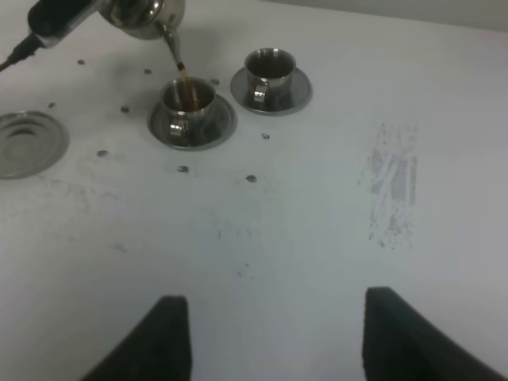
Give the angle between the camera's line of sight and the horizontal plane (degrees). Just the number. 49
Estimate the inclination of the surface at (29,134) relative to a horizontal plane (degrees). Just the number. 8
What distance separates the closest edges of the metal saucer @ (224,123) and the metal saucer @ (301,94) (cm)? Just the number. 1.3
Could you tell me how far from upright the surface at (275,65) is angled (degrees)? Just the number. 50
